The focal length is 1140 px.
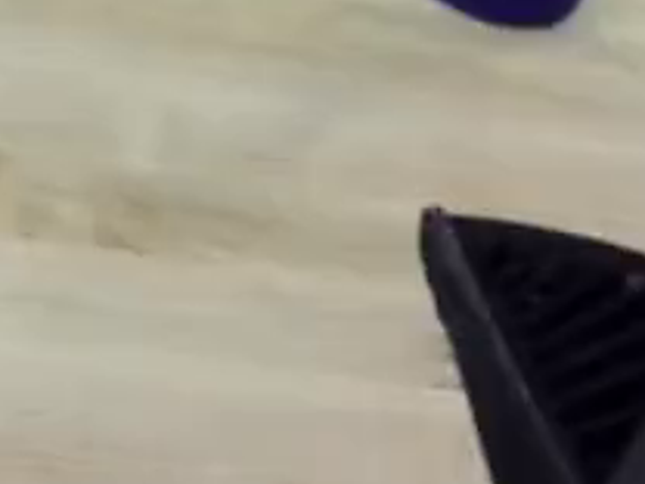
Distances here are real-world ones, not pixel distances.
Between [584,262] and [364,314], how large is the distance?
30.8 cm

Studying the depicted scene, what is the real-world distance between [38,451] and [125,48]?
0.702ft

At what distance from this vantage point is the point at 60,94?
1.656ft

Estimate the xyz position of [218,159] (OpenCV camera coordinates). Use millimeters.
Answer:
(-47, -37, 502)

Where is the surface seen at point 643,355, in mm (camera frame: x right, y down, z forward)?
(38, 13, 148)

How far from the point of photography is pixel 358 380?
450 mm

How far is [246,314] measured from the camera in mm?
455

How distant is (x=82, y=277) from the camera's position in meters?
0.447

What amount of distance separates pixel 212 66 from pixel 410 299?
150 millimetres

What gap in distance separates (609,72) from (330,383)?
0.251m

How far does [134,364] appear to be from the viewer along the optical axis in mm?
429

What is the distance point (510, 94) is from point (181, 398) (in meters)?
0.243

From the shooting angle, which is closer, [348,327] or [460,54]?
[348,327]

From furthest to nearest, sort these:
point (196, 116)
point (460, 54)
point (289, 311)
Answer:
point (460, 54)
point (196, 116)
point (289, 311)

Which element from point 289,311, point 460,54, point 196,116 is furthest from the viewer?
point 460,54

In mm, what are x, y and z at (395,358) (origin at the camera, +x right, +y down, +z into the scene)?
(27, 45, 460)

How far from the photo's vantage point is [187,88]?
0.526m

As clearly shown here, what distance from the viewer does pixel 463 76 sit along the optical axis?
57.3 centimetres

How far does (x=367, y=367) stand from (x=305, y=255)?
5.5 cm

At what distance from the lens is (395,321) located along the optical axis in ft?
1.545

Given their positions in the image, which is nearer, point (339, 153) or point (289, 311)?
point (289, 311)

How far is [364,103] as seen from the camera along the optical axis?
0.546 metres
